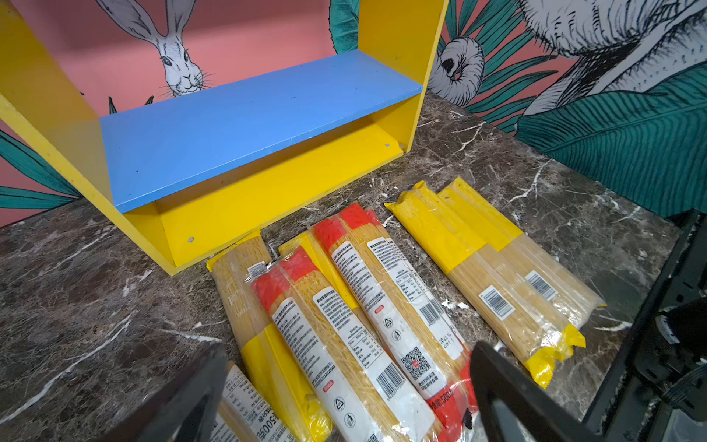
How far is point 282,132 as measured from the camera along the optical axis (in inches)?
14.08

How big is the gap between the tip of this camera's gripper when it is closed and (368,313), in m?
0.224

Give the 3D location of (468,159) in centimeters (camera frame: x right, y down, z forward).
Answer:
(27.4, -11.7, 56.2)

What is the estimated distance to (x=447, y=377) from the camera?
0.837 ft

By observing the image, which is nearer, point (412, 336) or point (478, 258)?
point (412, 336)

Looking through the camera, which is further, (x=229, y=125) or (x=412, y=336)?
(x=229, y=125)

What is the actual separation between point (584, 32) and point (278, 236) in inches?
27.92

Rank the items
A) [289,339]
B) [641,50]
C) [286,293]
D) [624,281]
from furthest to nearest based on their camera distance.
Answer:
[641,50], [624,281], [286,293], [289,339]

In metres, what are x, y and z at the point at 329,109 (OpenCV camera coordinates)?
(-0.029, -0.157, 0.398)

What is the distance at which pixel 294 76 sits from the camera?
0.466 metres

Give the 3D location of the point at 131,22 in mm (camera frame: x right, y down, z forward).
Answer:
(-349, -291, 400)

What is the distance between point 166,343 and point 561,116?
34.32 inches

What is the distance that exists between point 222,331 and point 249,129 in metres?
0.264

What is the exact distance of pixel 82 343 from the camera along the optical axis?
0.314 metres

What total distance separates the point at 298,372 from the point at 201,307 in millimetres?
170

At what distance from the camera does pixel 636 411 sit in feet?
0.945

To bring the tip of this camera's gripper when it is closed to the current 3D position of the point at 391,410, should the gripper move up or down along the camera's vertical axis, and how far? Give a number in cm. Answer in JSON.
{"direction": "down", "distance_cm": 12.4}

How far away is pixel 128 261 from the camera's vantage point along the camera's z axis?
0.385 metres

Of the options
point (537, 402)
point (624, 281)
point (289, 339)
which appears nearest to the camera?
point (537, 402)

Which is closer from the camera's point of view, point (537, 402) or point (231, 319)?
point (537, 402)

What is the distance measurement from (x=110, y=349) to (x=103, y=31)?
0.443 metres

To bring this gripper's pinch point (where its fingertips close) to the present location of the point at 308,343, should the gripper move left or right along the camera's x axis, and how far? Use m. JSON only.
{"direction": "left", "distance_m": 0.043}

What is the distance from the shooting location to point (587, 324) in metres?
0.346

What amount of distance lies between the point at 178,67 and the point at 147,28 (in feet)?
0.214

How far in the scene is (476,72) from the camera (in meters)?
0.702

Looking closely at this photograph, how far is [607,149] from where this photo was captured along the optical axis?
545mm

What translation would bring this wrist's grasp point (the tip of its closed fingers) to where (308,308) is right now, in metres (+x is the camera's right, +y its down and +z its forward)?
(-0.045, 0.051, 0.191)
